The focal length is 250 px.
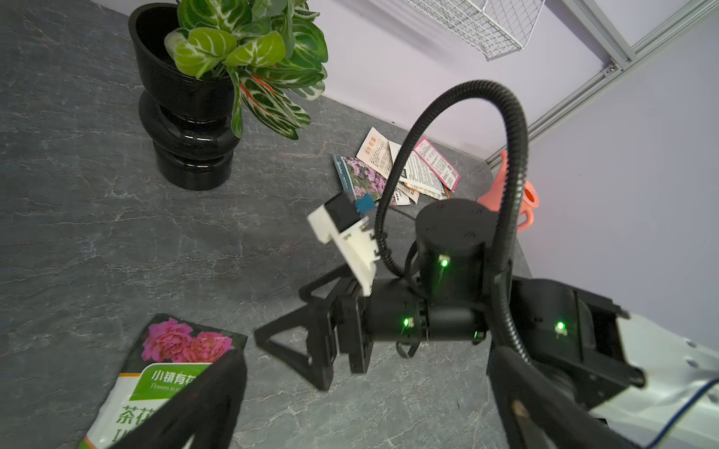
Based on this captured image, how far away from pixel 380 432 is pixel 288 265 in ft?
0.818

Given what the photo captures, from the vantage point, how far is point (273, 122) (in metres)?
0.221

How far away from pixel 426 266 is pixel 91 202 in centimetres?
38.2

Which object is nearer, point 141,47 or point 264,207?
point 141,47

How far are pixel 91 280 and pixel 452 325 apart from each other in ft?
1.194

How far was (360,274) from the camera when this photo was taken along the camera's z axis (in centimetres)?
22.2

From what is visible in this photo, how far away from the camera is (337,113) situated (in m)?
0.588

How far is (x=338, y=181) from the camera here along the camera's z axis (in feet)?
1.636

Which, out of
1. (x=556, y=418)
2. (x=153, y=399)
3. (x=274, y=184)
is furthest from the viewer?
(x=274, y=184)

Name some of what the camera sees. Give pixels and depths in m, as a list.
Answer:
- leafy plant (258, 51): 0.153 m
- green packet (156, 373): 0.258 m

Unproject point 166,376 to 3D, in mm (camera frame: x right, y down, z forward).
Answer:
(-203, 150, 260)

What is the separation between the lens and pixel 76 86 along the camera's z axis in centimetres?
33.6

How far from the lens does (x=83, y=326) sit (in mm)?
248

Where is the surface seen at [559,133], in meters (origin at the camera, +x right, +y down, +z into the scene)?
(0.586, -0.246, 0.751)

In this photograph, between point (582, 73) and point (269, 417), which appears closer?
point (269, 417)

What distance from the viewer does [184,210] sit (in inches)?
13.37

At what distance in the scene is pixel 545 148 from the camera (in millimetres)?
778

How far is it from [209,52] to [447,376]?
1.664ft
